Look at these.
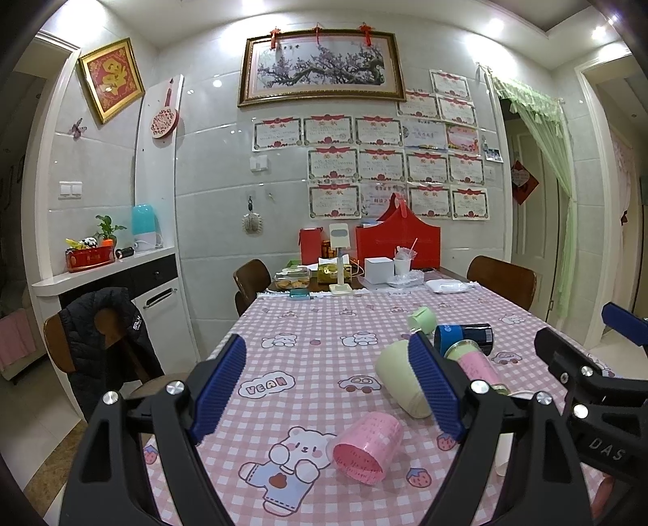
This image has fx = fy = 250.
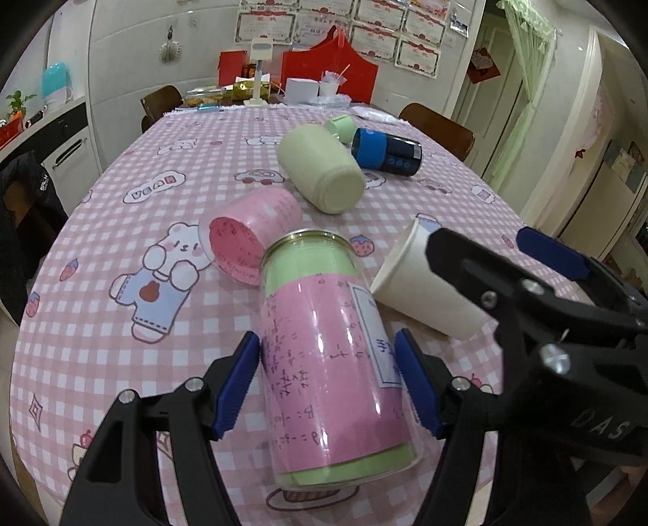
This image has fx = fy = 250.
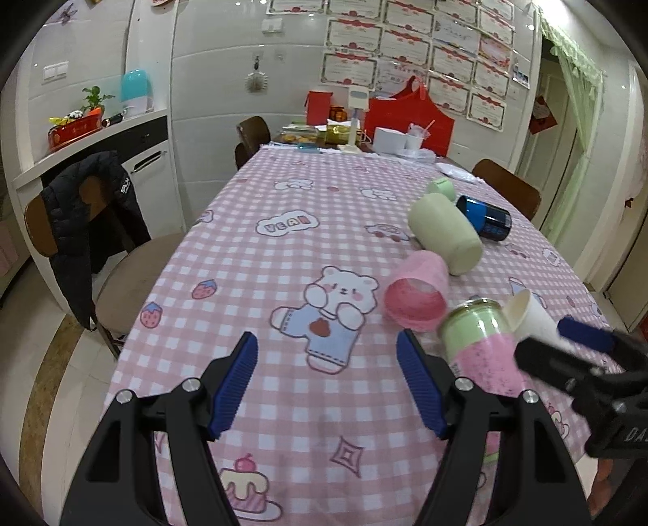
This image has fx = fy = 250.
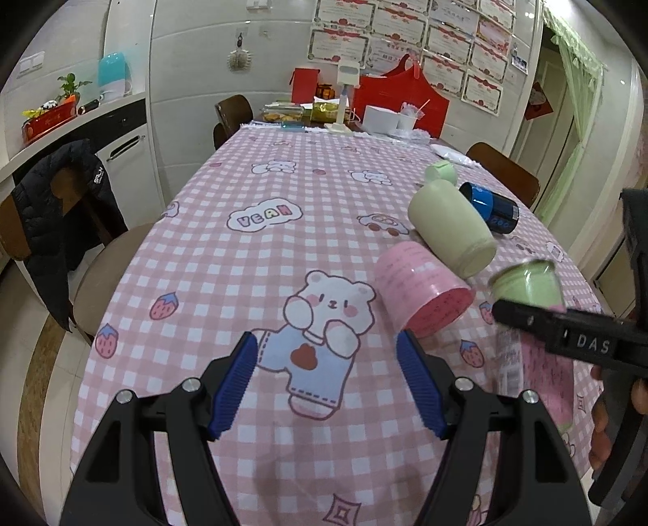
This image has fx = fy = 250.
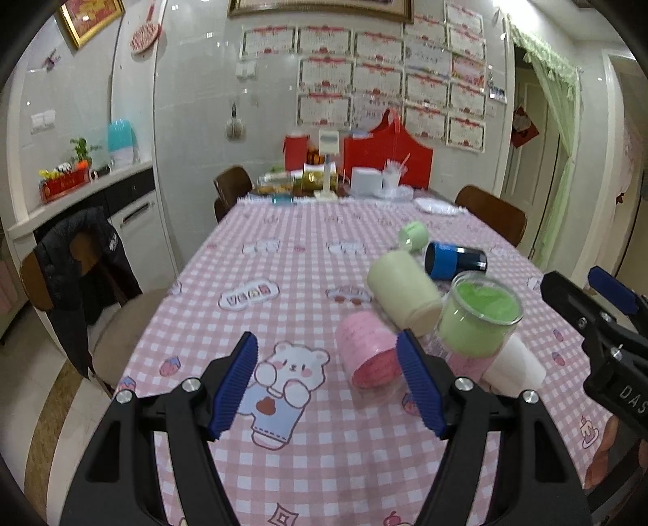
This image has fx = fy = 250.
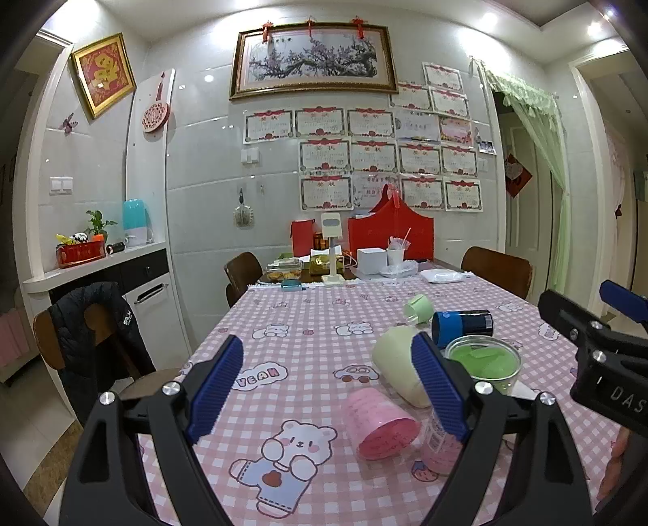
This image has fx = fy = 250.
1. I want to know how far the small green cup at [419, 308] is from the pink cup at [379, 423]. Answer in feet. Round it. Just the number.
1
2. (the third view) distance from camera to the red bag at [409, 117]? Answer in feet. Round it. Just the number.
3
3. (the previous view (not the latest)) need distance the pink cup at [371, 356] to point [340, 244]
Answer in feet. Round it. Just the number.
1
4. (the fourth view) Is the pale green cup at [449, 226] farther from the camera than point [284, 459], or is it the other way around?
pale green cup at [449, 226]
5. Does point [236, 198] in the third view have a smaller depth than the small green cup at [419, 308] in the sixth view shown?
yes
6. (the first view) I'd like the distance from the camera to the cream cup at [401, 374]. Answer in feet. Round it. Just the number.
1
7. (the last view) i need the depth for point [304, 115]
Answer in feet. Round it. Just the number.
4
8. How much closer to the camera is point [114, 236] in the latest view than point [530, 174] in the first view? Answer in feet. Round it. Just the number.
2
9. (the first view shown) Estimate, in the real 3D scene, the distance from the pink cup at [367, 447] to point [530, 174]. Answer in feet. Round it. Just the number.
8
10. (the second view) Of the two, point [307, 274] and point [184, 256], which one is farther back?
point [184, 256]
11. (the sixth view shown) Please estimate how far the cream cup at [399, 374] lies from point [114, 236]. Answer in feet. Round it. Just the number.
5
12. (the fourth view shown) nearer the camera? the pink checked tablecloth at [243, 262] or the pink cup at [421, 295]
pink cup
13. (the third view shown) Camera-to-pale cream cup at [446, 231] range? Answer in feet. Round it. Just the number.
1
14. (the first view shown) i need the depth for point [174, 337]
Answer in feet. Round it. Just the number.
4
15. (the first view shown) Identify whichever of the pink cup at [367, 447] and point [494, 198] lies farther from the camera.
point [494, 198]
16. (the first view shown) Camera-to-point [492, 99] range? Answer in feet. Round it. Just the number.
4
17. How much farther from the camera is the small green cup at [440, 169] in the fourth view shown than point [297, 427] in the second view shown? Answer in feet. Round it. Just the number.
1
